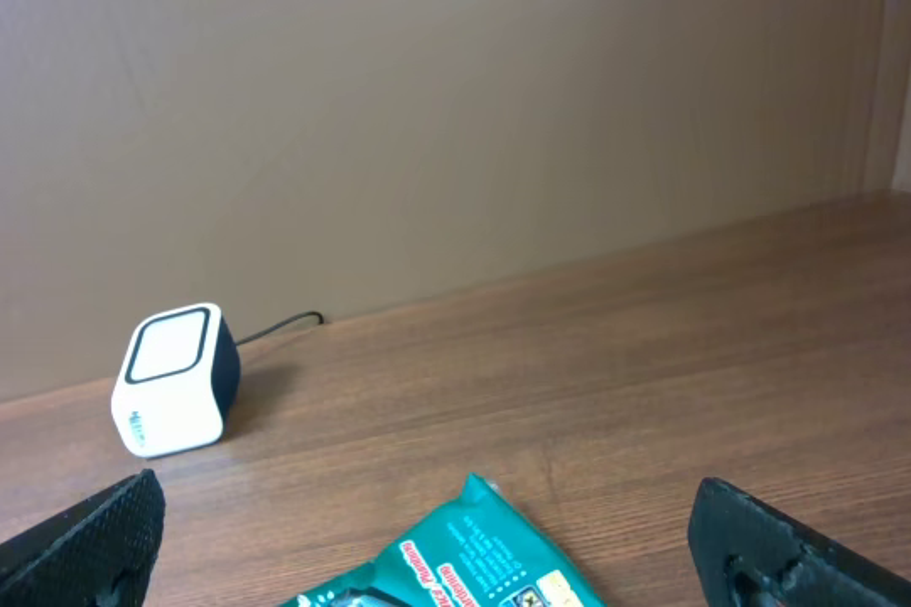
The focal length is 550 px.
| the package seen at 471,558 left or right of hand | right |
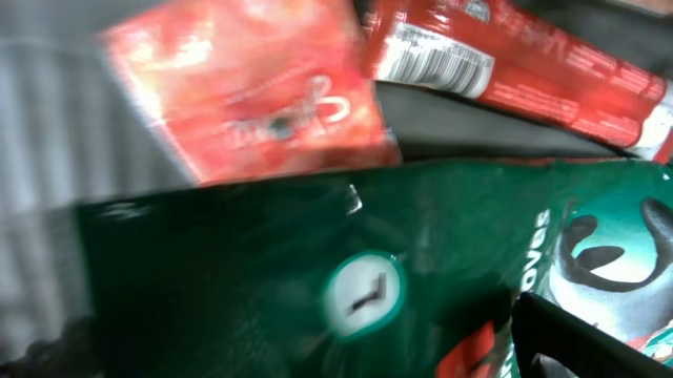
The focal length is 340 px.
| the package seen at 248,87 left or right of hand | left |
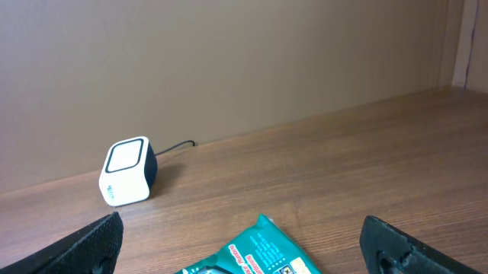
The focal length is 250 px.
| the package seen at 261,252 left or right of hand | right |
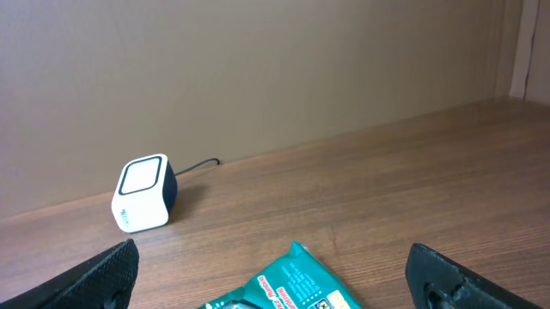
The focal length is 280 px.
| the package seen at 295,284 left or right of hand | right |
